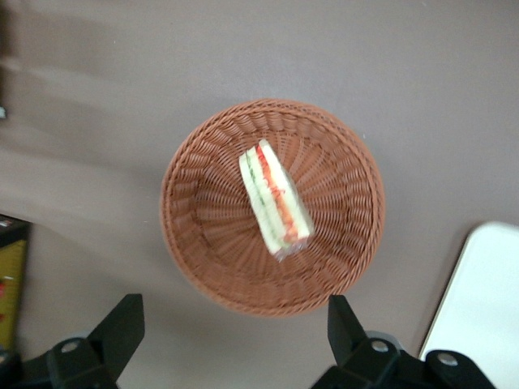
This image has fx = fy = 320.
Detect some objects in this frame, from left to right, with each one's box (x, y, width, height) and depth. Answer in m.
1. yellow and black box: [0, 215, 31, 134], 0.450 m
2. brown wicker basket: [161, 99, 223, 217], 0.462 m
3. wrapped sandwich: [239, 139, 75, 122], 0.344 m
4. white tray: [420, 222, 99, 167], 0.488 m

